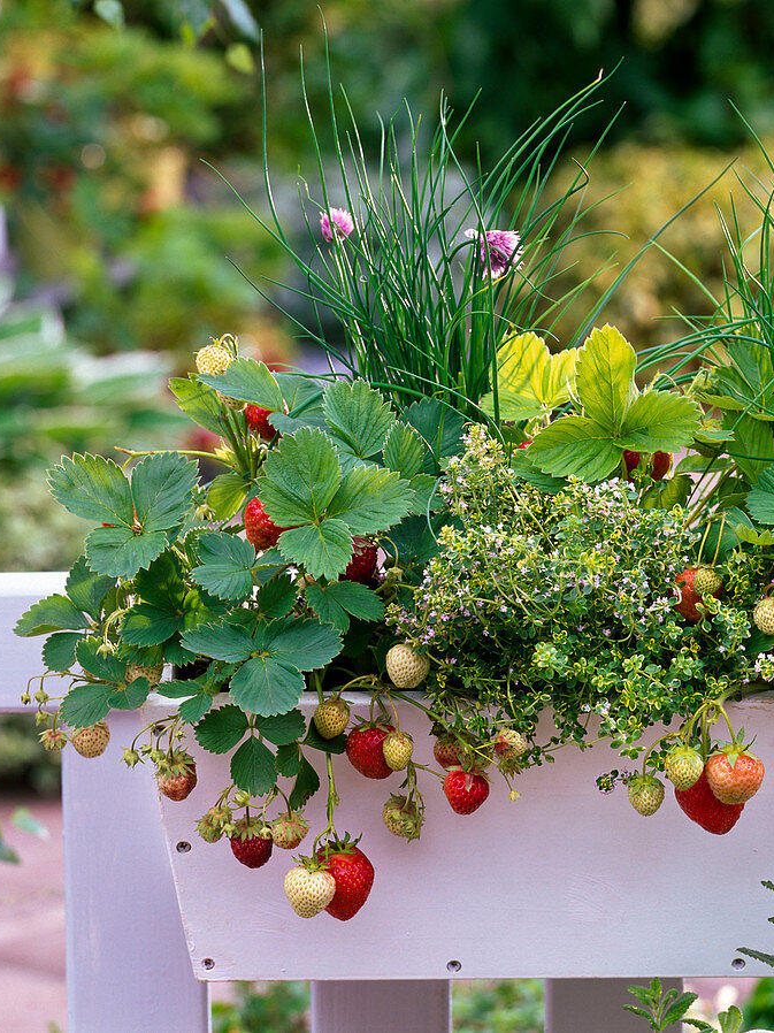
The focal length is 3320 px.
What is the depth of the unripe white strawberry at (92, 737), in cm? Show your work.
Opposite edges: (70, 743), (109, 730)
Actual size ≈ 2.4 cm
Apparent size = √((109 − 70)² + (743 − 730)²) = 41 px
Depth = focal length × actual size ÷ apparent size = 3320 × 2.4 ÷ 41 = 194.3 cm
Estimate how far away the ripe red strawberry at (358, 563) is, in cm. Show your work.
Opposite edges: (370, 540), (354, 581)
Actual size ≈ 2.6 cm
Apparent size = √((370 − 354)² + (581 − 540)²) = 44 px
Depth = focal length × actual size ÷ apparent size = 3320 × 2.6 ÷ 44 = 196.2 cm
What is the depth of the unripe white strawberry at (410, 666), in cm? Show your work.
Opposite edges: (407, 643), (407, 689)
Actual size ≈ 2.6 cm
Apparent size = 689 − 643 = 46 px
Depth = focal length × actual size ÷ apparent size = 3320 × 2.6 ÷ 46 = 187.7 cm
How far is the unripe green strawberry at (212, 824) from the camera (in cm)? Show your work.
Opposite edges: (215, 805), (215, 842)
Actual size ≈ 2.1 cm
Apparent size = 842 − 805 = 37 px
Depth = focal length × actual size ÷ apparent size = 3320 × 2.1 ÷ 37 = 188.4 cm
